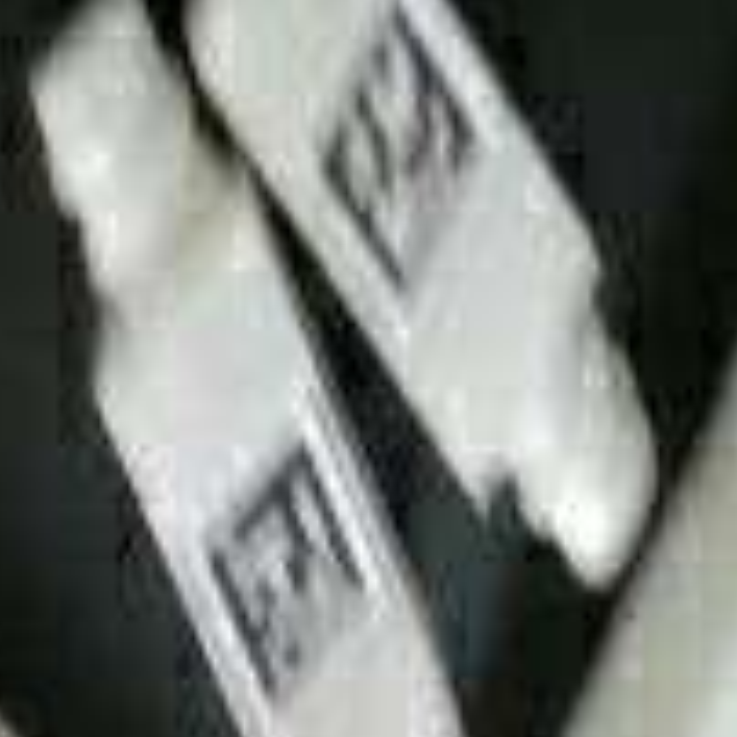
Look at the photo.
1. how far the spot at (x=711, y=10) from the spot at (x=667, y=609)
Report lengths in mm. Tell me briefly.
64 mm or so.
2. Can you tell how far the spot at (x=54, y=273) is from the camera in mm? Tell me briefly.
Approximately 206 mm.
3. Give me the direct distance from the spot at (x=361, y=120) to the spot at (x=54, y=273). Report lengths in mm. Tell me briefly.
Close to 62 mm.
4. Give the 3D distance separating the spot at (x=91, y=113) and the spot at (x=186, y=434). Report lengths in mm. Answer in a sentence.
It comes to 33 mm.
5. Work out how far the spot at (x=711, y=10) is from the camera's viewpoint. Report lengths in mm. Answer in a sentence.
It's roughly 219 mm from the lens.
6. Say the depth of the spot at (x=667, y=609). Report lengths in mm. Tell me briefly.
Somewhere near 227 mm.
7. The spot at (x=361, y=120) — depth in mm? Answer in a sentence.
I'd estimate 181 mm.
